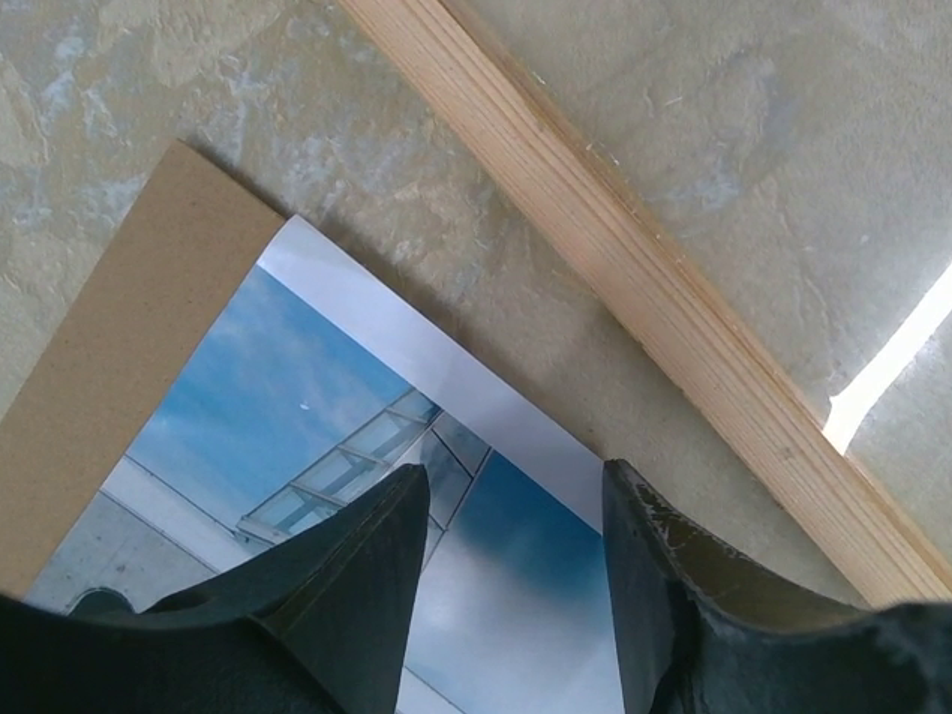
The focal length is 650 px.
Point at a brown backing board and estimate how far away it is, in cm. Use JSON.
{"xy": [197, 231], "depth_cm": 15.1}
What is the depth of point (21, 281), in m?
0.159
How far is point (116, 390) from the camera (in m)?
0.159
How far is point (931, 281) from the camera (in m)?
0.144
